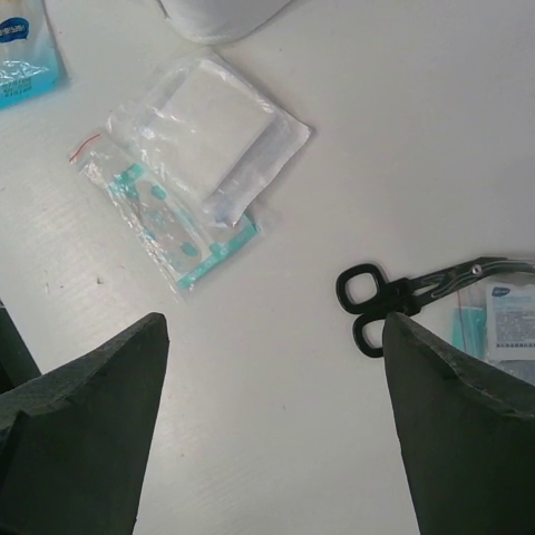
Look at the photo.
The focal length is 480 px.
* **end effector tip to the white plastic bottle seen at x=212, y=21 distance:** 8.5 inches
